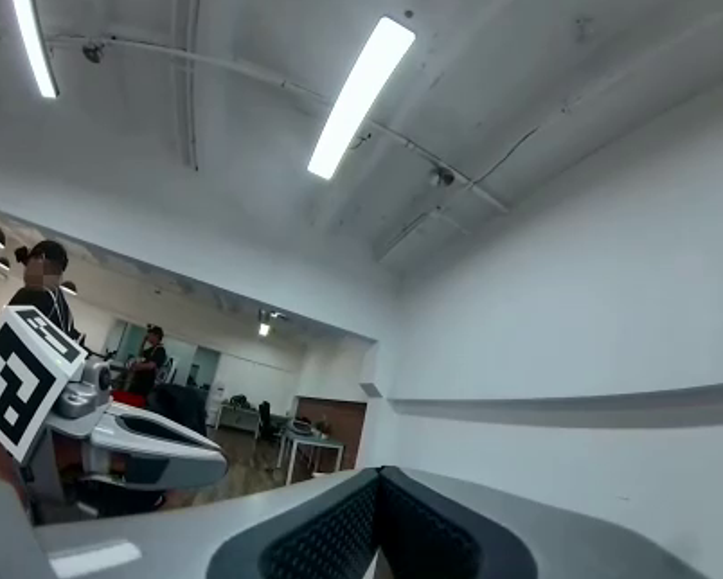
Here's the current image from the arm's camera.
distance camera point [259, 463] ~4246 mm
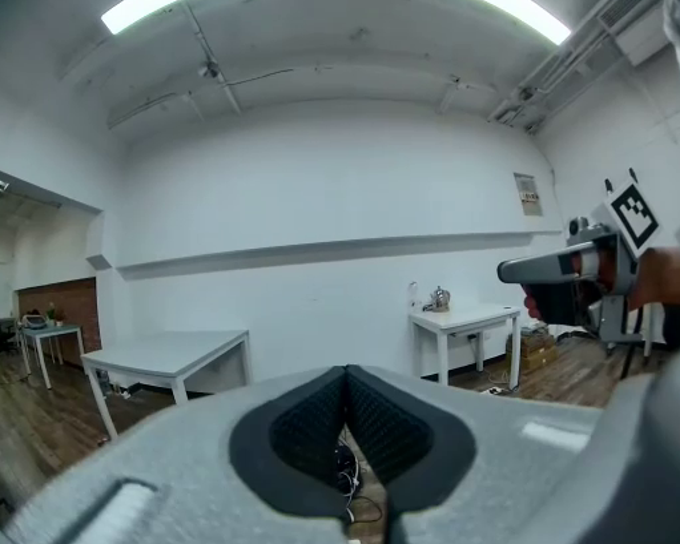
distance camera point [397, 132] ~1831 mm
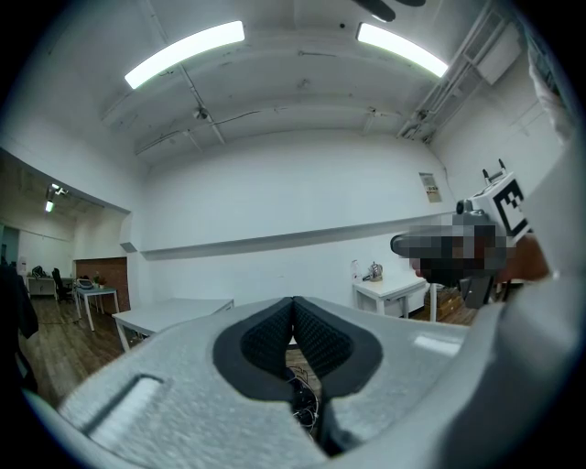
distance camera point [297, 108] ~1525 mm
